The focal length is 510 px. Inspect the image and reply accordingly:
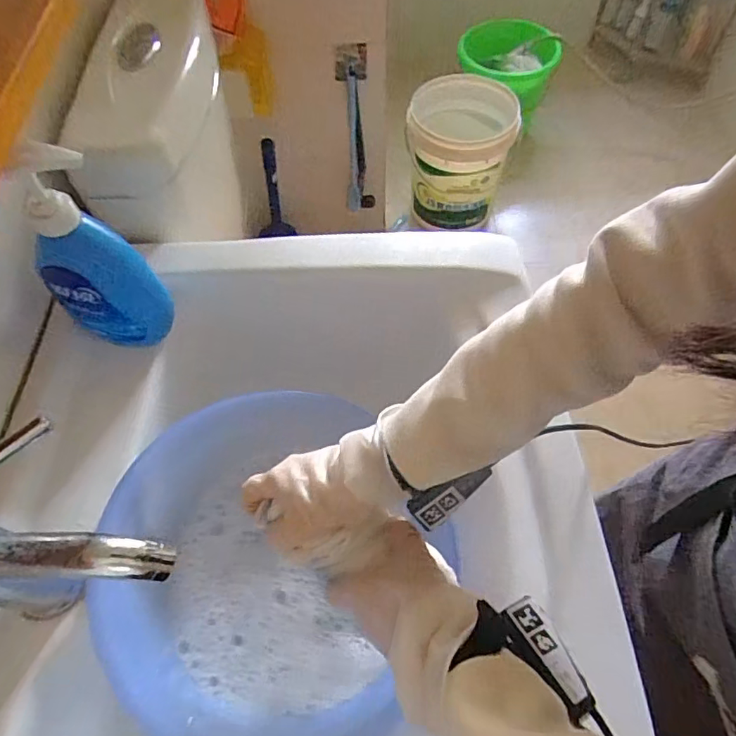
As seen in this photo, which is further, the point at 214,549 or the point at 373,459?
the point at 214,549

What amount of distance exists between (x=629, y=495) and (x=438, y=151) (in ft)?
3.616

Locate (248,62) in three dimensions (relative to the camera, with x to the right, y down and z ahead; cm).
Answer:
(-25.0, -63.7, 106.5)

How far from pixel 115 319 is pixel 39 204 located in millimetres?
120

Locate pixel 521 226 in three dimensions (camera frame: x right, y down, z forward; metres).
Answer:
(0.541, -0.499, 1.808)

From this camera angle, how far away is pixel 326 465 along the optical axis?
40.1cm

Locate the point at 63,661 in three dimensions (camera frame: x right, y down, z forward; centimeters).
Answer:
(-25.0, 24.2, 42.0)

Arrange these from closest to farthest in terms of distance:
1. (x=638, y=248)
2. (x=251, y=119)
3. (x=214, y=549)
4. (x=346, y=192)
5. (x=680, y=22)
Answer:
(x=638, y=248) < (x=214, y=549) < (x=251, y=119) < (x=346, y=192) < (x=680, y=22)

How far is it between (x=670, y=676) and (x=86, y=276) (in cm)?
69.3

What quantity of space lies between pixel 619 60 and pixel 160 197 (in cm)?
220.6

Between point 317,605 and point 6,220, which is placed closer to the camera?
point 6,220

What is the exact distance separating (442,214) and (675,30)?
1.358 m

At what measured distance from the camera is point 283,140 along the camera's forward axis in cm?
130.1

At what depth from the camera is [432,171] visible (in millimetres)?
1504

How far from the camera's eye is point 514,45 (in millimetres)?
1687

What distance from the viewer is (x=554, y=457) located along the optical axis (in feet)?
1.537

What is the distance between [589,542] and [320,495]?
24.8cm

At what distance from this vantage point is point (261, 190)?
4.609 ft

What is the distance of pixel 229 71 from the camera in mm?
1066

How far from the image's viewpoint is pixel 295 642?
49.5 centimetres

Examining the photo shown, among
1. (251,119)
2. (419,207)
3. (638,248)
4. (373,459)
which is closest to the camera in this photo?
(638,248)

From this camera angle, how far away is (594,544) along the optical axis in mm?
449

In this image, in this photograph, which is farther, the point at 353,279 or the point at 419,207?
the point at 419,207
